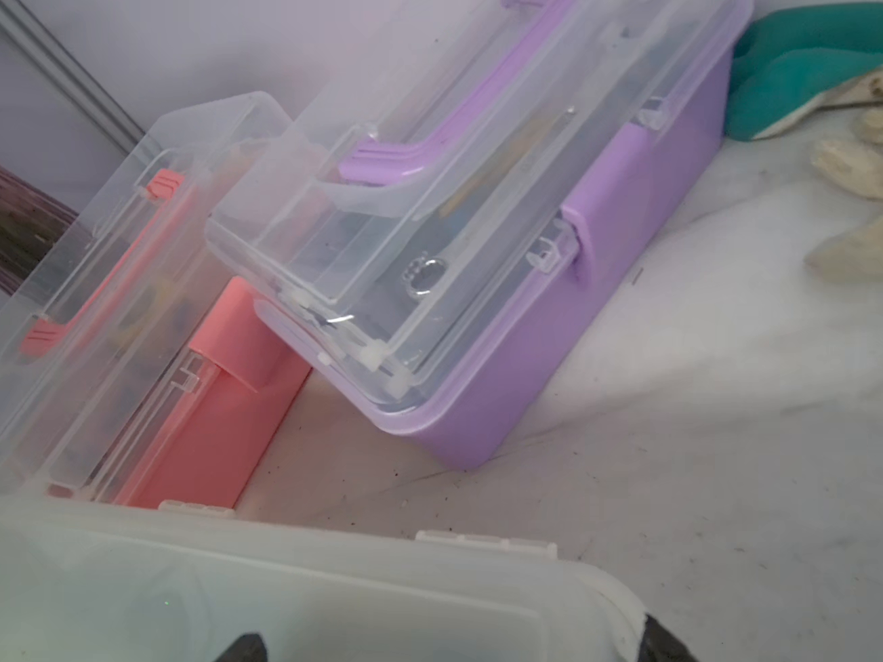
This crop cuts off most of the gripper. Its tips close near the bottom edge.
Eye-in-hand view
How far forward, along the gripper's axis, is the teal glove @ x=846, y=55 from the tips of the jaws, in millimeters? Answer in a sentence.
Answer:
Moving straight along its axis, the tool tip reaches the level of the teal glove @ x=846, y=55 after 223 mm.
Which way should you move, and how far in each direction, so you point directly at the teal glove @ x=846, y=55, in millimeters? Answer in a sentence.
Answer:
Before approaching the teal glove @ x=846, y=55, the arm must first move 204 mm to the right and 131 mm up.
